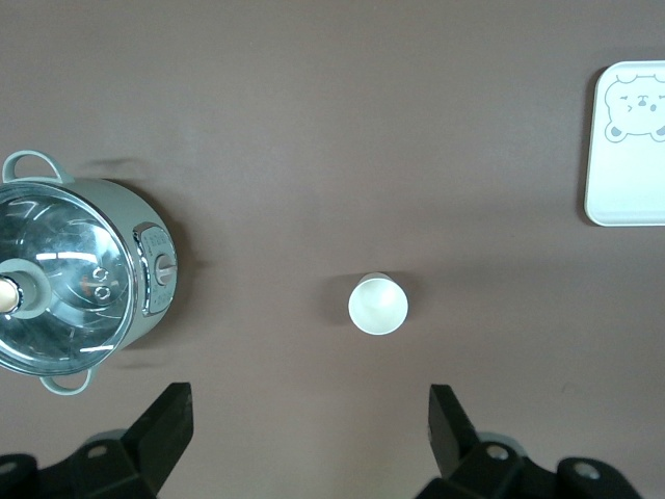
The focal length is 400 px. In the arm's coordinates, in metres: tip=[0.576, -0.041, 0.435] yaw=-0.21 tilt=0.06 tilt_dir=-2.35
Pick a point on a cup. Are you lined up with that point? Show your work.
Cup: at (377, 301)
Spot straight below the gripper: (337, 256)
Gap right in the picture ~ 0.052 m
Gap up in the picture ~ -0.048 m
Picture right, in the arm's axes = (cos(yaw), sin(yaw)) = (cos(-0.21), sin(-0.21)) = (0.978, -0.208)
Picture up, in the arm's axes = (-sin(yaw), cos(yaw)) = (0.208, 0.978)
Move = gap right * picture right + gap up * picture up = 0.052 * (0.978, -0.208) + (-0.048) * (0.208, 0.978) = (0.041, -0.058) m
Goal = tip + move = (0.576, -0.041) + (0.041, -0.058) = (0.617, -0.099) m
Length of the move = sqrt(0.041**2 + (-0.058)**2) = 0.071 m
Lined up (within 0.02 m)? 0.071 >= 0.02, so no
